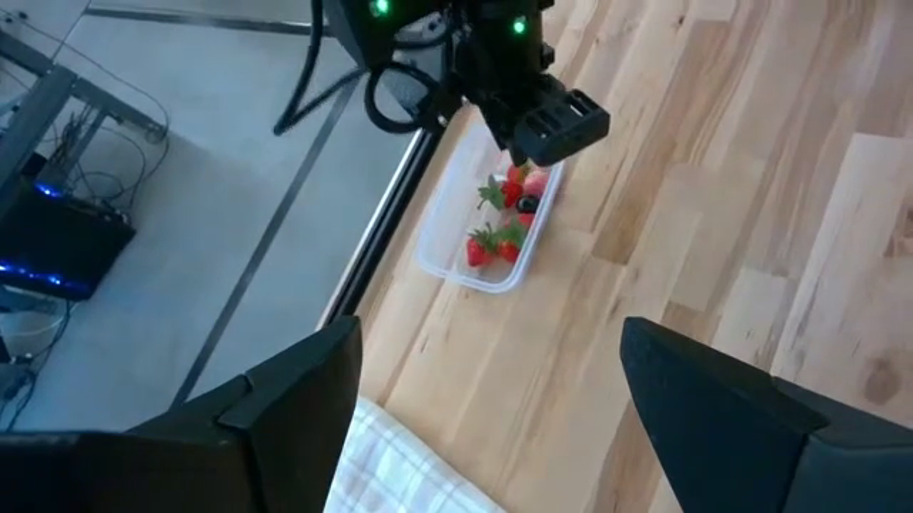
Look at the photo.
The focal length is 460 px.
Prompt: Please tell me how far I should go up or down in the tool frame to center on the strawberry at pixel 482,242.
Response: down by 4 inches

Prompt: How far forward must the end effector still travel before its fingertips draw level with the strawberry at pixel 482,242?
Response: about 15 inches

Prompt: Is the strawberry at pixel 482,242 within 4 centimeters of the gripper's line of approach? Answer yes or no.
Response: no

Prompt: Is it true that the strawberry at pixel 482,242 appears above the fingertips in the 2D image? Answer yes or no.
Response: yes

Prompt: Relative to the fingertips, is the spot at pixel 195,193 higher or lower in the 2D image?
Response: higher

